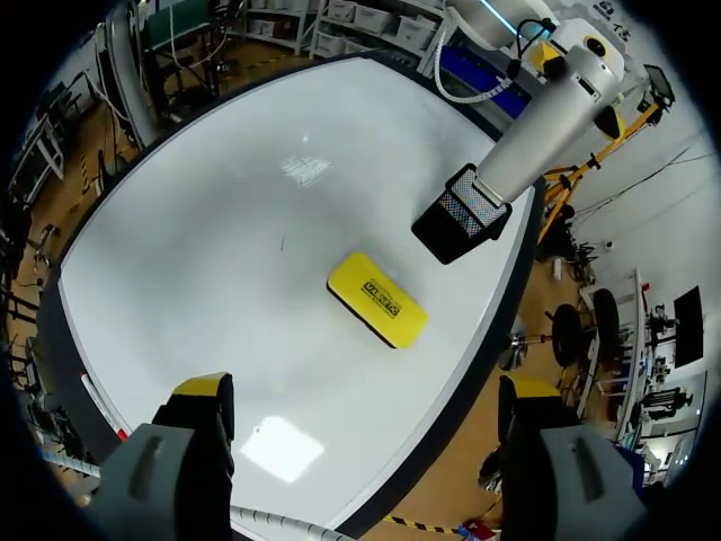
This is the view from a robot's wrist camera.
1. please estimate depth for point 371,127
Point 371,127 has a depth from the camera of 355 millimetres.
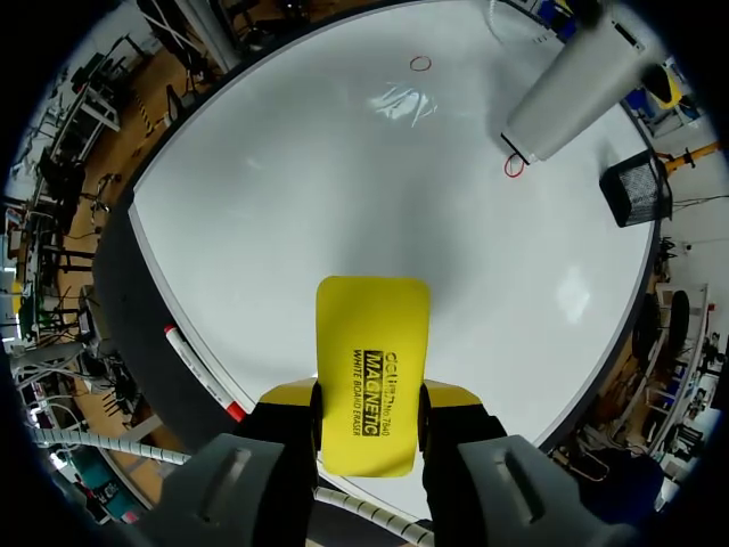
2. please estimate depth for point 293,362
Point 293,362 has a depth from the camera of 183 millimetres.
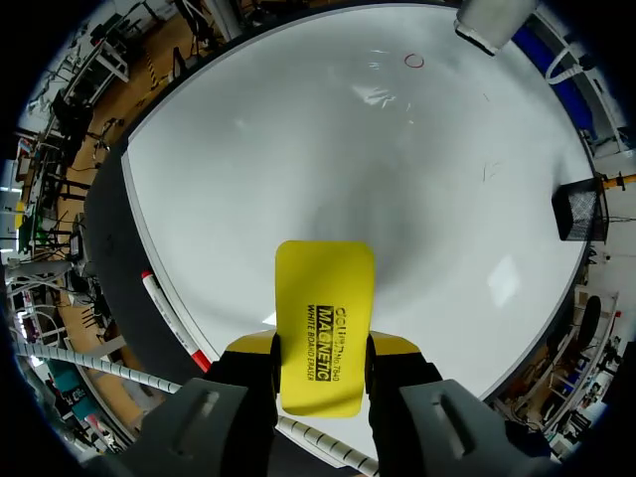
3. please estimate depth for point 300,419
Point 300,419 has a depth from the camera of 169 millimetres.
